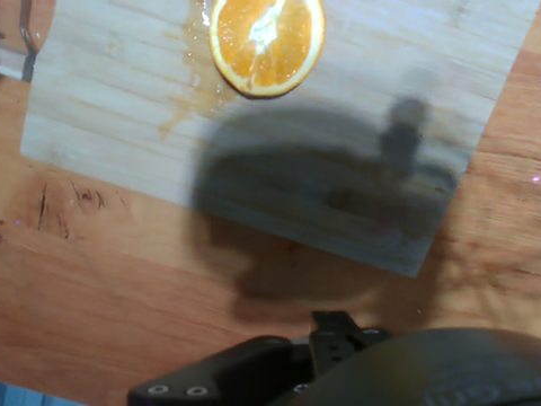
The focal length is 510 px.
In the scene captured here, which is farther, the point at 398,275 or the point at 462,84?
the point at 398,275

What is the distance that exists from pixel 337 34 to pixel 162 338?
0.973 ft

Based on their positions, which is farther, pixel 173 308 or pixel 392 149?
pixel 173 308

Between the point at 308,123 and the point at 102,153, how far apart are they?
0.534 feet

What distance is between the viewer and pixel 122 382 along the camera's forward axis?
47.0cm

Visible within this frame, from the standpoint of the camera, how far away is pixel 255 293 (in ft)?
1.46

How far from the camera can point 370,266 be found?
0.44m

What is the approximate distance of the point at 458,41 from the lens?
1.217 feet

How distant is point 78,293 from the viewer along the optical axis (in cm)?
44.4

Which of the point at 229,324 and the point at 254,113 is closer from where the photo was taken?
the point at 254,113

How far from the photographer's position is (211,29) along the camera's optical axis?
32.8 cm

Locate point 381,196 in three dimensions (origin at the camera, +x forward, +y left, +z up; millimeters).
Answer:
(406, -87, 5)

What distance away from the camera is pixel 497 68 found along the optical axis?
14.85 inches

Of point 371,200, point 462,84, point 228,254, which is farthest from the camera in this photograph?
point 228,254

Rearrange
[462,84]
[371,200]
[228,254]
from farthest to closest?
[228,254] → [371,200] → [462,84]

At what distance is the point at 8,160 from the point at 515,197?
41.3 centimetres

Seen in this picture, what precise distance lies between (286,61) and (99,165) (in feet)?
0.56

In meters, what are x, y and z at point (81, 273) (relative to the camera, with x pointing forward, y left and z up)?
(0.438, 0.165, -0.062)

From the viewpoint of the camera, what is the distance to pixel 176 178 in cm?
40.3

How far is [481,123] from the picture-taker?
390mm

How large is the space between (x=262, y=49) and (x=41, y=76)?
0.17 m

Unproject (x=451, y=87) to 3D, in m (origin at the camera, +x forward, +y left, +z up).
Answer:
(0.381, -0.132, 0.084)

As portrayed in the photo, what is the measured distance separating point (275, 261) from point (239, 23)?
19.9 centimetres
